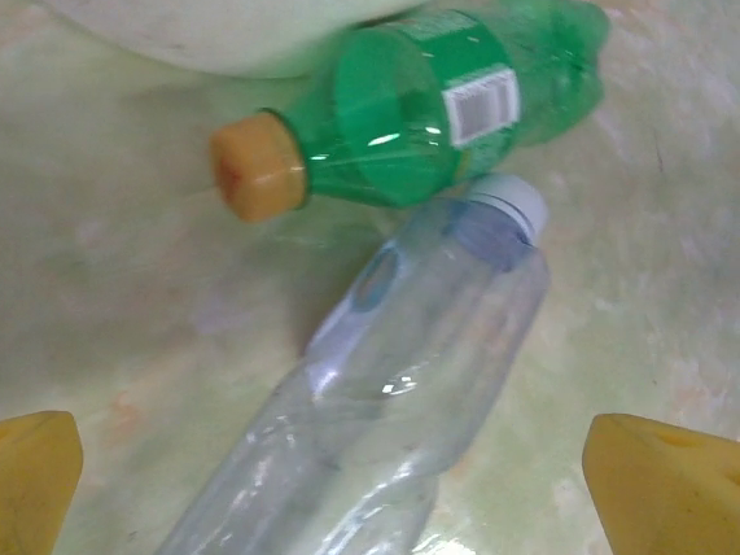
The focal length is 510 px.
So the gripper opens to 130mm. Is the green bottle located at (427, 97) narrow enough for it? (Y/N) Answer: Y
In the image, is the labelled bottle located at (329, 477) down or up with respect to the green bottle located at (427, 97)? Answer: Down
